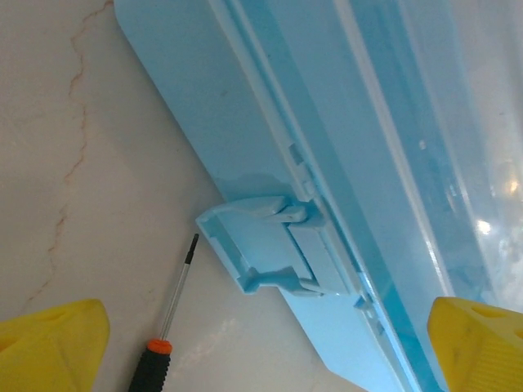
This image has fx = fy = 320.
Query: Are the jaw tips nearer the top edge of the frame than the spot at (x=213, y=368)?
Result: yes
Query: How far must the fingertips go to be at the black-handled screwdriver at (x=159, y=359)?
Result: about 7 centimeters
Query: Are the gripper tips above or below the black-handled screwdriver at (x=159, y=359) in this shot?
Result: above
